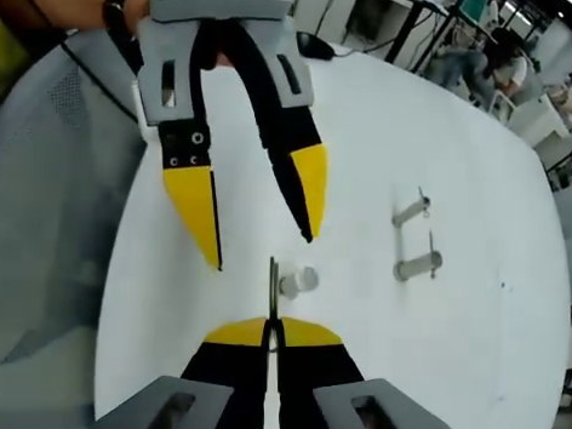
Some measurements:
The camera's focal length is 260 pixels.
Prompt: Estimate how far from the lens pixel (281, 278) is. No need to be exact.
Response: That's 25 cm.

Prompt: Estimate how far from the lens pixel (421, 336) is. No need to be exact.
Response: That's 26 cm.

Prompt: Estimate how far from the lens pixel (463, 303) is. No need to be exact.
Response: That's 29 cm.

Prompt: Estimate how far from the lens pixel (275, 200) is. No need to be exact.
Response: That's 29 cm.

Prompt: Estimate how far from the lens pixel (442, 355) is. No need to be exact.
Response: That's 26 cm.

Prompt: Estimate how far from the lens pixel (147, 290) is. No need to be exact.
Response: That's 22 cm.

